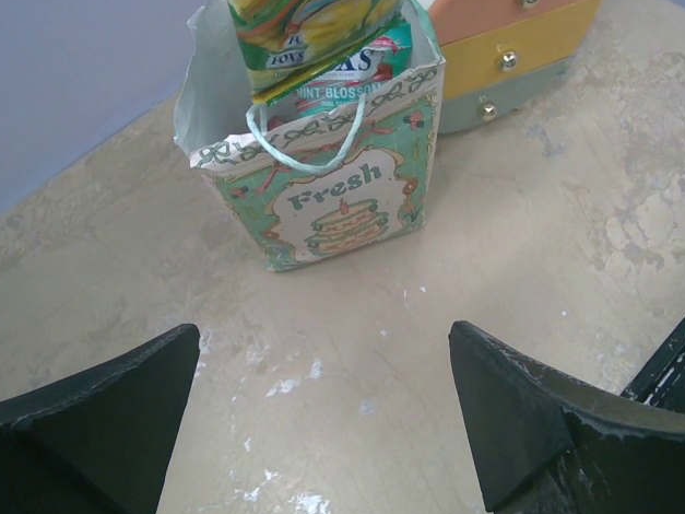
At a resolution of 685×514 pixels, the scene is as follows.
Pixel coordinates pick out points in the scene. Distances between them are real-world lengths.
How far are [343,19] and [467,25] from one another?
0.198 meters

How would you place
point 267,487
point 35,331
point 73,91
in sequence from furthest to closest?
point 73,91 → point 35,331 → point 267,487

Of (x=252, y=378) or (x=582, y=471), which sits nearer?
(x=582, y=471)

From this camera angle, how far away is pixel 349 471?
441mm

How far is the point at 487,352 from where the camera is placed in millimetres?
112

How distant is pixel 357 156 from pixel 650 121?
0.480 m

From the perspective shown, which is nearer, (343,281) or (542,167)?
(343,281)

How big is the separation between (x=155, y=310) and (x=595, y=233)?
1.815 ft

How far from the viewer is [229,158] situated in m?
0.299

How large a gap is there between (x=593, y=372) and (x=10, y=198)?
2.567 feet

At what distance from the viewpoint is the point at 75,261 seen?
1.801 ft

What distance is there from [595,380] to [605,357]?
30 mm

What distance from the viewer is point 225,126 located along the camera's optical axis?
0.358 meters

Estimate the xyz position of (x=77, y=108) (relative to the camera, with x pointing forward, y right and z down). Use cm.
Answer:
(58.0, -36.4, -20.3)

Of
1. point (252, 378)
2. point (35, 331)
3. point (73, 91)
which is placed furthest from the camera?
point (73, 91)

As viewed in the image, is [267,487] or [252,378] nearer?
[267,487]

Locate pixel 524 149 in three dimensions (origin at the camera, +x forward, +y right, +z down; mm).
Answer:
(575, 248, -146)

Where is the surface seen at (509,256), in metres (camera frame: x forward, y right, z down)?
(0.519, 0.205, -0.001)

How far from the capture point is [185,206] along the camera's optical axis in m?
0.570

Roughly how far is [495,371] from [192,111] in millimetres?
291

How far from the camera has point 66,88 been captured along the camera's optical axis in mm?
552

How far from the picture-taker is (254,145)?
0.294 m

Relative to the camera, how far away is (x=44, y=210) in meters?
0.580
